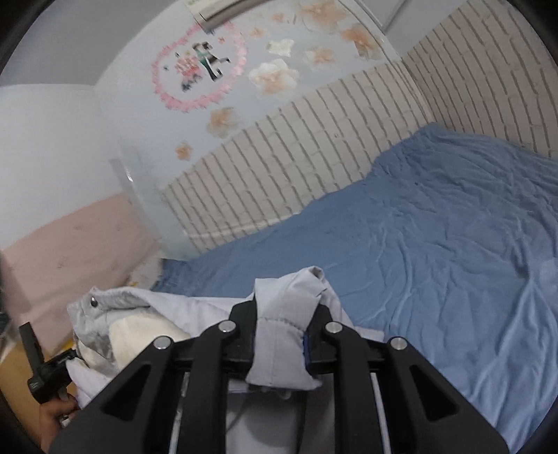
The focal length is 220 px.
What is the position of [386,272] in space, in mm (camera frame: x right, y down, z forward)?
(247, 95, 449)

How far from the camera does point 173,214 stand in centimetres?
143.0

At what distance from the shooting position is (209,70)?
40.50 inches

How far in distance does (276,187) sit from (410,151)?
2.597ft

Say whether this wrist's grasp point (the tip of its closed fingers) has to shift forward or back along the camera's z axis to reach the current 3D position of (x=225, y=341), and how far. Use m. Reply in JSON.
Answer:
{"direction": "back", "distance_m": 0.059}

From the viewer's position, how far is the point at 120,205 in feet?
4.00

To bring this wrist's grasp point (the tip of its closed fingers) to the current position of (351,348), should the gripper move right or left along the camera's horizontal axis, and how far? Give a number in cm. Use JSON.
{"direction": "right", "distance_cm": 2.4}

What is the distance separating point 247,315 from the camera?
0.09 m

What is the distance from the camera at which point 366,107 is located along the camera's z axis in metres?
1.01

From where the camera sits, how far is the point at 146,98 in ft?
3.69

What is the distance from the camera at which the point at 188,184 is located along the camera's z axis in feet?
4.38

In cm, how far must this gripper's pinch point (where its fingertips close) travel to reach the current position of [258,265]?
78.0

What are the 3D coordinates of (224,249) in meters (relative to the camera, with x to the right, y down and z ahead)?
(-0.357, 0.113, 1.343)

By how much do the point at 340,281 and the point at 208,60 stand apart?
4.765 ft

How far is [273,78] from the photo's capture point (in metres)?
1.02

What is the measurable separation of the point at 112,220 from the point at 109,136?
780 mm

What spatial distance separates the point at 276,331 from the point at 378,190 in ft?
3.05

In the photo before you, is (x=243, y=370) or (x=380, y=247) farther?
(x=380, y=247)

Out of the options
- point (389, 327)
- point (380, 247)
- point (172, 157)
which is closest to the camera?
point (389, 327)

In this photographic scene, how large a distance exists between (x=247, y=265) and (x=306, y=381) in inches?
35.50

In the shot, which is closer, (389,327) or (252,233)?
(389,327)

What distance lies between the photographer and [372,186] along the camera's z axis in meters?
0.93

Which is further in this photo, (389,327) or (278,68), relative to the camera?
(278,68)

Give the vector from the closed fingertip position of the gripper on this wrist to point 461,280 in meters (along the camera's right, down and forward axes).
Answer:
(0.333, 0.054, 0.154)

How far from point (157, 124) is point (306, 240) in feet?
4.26

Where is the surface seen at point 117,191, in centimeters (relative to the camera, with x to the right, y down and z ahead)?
(-119.3, -29.5, 122.2)

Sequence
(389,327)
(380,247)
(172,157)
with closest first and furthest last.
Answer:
(389,327) → (380,247) → (172,157)
